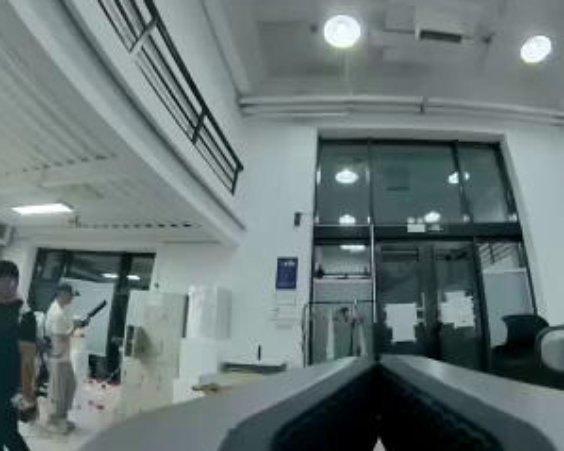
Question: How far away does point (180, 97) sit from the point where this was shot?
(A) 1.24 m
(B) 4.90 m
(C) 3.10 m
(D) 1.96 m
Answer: (C)

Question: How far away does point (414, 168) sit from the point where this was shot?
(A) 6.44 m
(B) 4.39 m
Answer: (B)

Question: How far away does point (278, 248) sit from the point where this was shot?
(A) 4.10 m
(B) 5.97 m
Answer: (A)

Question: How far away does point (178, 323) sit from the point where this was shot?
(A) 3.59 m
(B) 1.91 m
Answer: (A)

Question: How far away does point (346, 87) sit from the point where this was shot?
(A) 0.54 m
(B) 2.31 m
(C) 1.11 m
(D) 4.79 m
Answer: (D)

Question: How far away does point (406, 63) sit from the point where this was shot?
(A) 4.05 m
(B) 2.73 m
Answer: (A)

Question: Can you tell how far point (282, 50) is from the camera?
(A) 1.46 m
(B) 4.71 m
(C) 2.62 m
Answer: (B)

